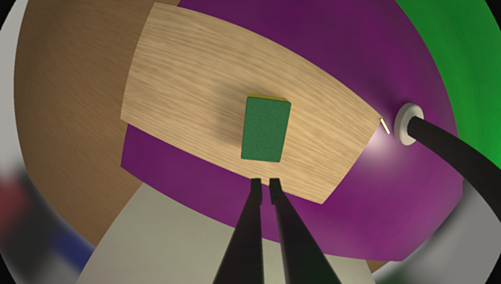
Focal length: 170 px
**Question:** Give the up/down error between the gripper's forward axis and the sponge @ (264, 128), measured in the wrist camera view. In centimetres, please. Number only. Positive means down.
**Answer:** -0.8

**Question:** What vertical offset, in the gripper frame, lies between the driver bit @ (384, 125) and the gripper's approach axis? In centimetres, please. Number only. Positive means down.
**Answer:** -0.9

**Question:** how much do we shift the wrist sideways to center the fingers on the driver bit @ (384, 125)
In centimetres, please. Number only. Count left as positive.
**Answer:** -24.7

**Question:** Check whether the spot at (185, 81) lies right of the TCP. (Y/N)
**Answer:** N

**Question:** how far left or right do the fingers have to go to be in line with the spot at (326, 76)
In centimetres, please. Number only. Count left as positive.
**Answer:** -10.6

**Question:** Across and up/down, how far is the spot at (230, 10) from where the TCP is pointing? In centimetres, please. Number only. Use signs: + is left and down.
**Answer:** 4.1, -18.1

**Question:** Am I supposed to move up or down in my camera frame to point at the spot at (326, 76)?
**Answer:** up

**Question:** If the gripper moves 8 cm in the direction it points, is it still short of the driver bit @ (384, 125), or not? (Y/N)
**Answer:** Y

